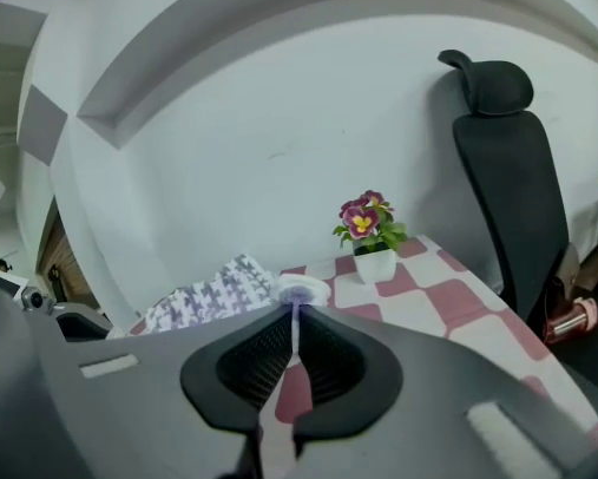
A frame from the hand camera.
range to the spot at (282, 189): 43 cm
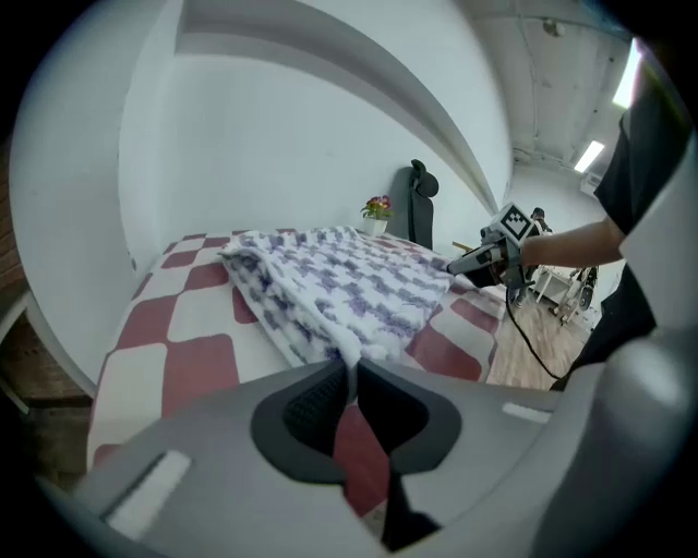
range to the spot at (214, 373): 10 cm
